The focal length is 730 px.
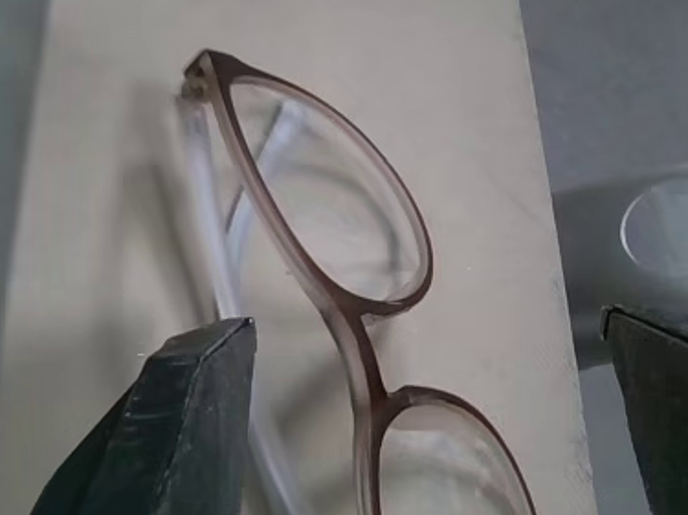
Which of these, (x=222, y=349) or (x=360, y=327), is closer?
(x=222, y=349)

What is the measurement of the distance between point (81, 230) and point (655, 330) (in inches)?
4.02

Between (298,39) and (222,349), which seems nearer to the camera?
(222,349)

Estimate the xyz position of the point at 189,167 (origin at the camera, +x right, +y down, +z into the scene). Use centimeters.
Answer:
(-3.1, -1.8, 15.0)

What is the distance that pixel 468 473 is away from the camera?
5.68 inches

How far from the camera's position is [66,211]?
139mm

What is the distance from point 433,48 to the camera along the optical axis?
7.36 inches

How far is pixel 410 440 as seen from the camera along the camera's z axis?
0.143 metres

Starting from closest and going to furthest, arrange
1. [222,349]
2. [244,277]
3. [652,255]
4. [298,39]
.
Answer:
1. [222,349]
2. [244,277]
3. [298,39]
4. [652,255]

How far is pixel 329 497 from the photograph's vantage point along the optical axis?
5.31 inches

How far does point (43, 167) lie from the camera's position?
0.139 m

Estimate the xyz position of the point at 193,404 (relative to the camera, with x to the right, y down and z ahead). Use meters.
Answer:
(-0.016, 0.015, 0.077)

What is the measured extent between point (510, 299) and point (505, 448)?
3.3cm

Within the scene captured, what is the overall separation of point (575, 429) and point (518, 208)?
0.175 feet

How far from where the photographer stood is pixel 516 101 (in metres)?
0.187

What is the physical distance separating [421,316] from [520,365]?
0.024 meters

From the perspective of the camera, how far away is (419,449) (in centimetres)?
14.3
